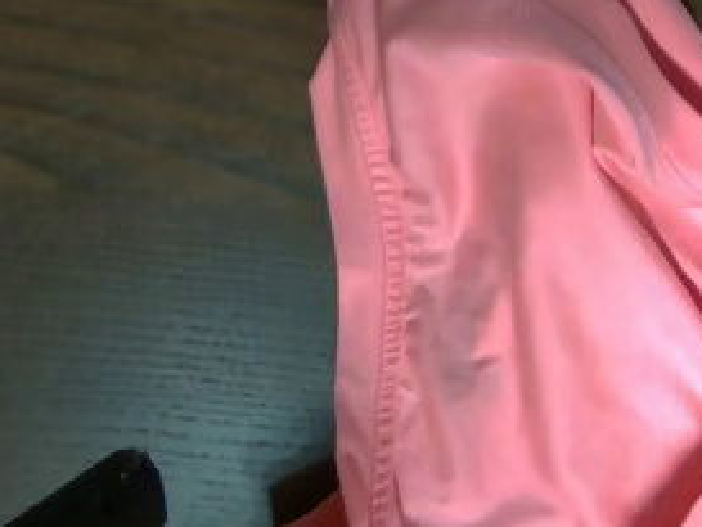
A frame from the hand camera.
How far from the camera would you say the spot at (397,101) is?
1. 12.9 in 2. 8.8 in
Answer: 2
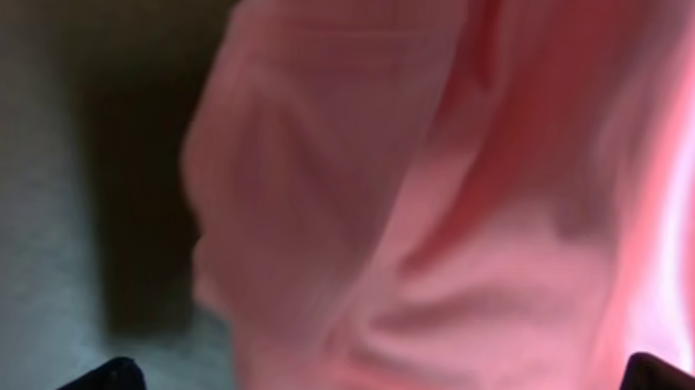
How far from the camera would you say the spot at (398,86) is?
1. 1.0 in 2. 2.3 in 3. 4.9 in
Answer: 3
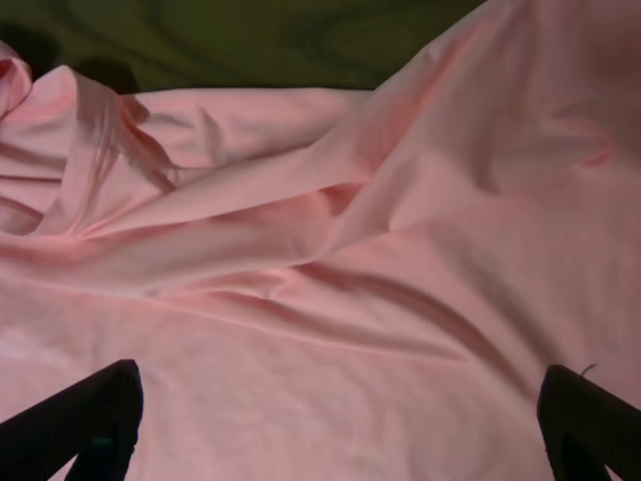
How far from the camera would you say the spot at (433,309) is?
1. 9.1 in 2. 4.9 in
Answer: 1
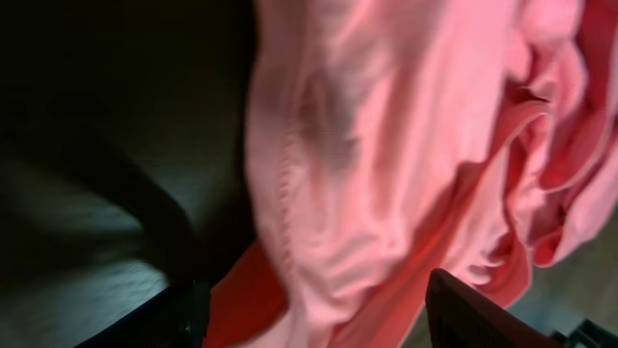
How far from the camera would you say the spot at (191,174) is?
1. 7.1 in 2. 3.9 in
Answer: 2
